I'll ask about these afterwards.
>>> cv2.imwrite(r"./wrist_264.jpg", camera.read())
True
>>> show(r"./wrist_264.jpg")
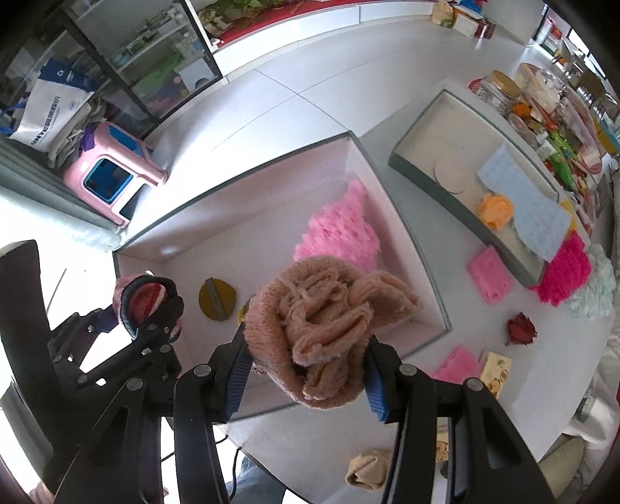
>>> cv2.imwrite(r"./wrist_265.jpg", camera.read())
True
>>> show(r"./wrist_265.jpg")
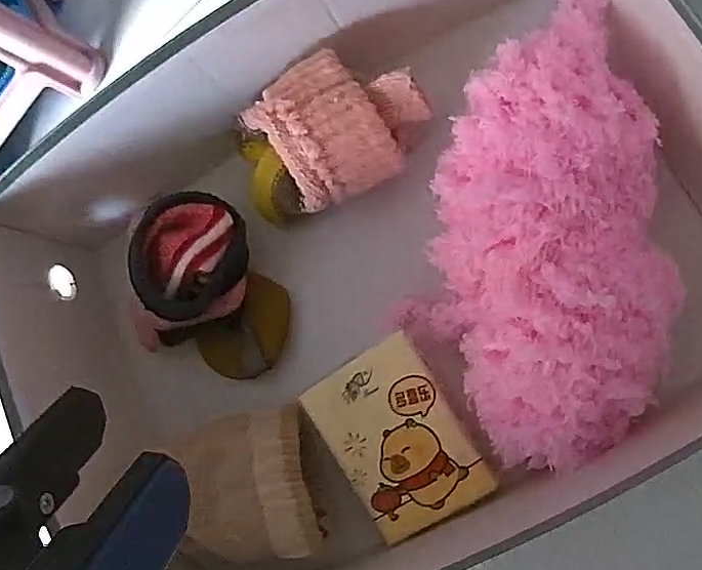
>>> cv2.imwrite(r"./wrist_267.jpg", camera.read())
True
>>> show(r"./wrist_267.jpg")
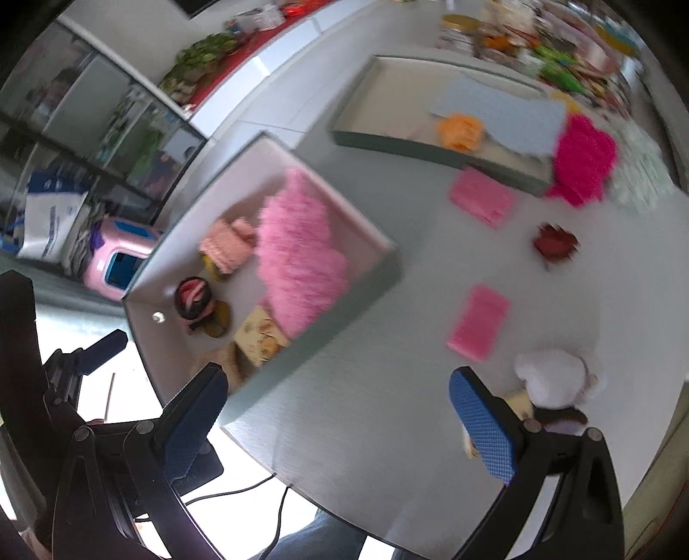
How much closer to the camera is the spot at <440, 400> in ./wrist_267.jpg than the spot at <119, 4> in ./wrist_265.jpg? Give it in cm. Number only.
86

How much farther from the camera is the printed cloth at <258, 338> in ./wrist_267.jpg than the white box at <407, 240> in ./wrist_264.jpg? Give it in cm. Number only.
9

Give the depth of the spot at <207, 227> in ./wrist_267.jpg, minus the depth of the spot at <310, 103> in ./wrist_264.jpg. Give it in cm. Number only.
-65

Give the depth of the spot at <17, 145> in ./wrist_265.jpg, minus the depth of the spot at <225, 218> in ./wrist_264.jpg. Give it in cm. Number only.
87

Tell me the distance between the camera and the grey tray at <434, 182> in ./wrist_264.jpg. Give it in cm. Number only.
25

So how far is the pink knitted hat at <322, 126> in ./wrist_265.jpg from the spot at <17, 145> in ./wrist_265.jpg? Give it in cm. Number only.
113

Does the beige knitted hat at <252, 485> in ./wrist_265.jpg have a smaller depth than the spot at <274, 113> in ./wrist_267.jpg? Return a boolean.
True

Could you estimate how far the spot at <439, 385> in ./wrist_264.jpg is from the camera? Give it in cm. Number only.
7

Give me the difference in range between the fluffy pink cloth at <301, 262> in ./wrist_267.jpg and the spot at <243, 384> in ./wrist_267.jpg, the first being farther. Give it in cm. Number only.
4

